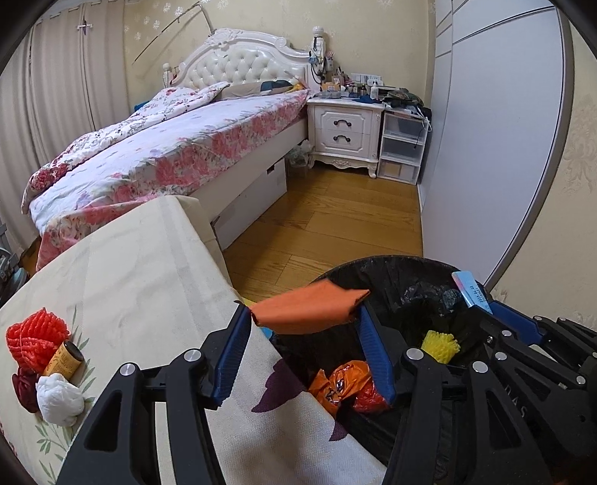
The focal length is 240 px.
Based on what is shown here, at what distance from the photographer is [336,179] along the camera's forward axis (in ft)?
5.373

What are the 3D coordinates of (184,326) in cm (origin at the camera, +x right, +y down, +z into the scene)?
(-8.3, 6.0, 14.8)

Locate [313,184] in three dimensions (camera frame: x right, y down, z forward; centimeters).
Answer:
(10.7, -40.4, 159.6)

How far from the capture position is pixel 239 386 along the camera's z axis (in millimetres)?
117

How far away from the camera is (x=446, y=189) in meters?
0.834

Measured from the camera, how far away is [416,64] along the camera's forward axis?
50.44 inches

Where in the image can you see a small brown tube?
(65, 357)

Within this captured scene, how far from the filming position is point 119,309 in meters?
0.157

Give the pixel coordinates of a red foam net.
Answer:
(34, 338)

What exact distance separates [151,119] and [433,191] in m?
1.705

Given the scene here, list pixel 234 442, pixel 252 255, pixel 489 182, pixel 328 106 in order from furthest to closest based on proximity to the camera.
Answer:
pixel 328 106, pixel 252 255, pixel 489 182, pixel 234 442

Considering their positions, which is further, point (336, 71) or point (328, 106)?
point (336, 71)

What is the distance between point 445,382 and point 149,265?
24.1 centimetres

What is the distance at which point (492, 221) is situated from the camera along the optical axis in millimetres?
397

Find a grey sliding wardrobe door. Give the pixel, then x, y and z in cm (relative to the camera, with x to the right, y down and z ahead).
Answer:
[491,147], at (49.4, -25.3, 41.3)

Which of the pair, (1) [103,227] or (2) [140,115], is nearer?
(1) [103,227]

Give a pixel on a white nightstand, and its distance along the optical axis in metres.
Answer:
[347,132], 1.502 metres

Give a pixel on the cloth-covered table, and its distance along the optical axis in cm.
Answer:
(139,269), 19.2 cm

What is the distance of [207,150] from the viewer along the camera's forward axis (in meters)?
0.770

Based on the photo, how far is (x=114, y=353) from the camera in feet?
0.411

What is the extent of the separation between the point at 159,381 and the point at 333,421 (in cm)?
9.2

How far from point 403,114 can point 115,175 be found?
161.0cm

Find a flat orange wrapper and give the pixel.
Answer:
[307,312]
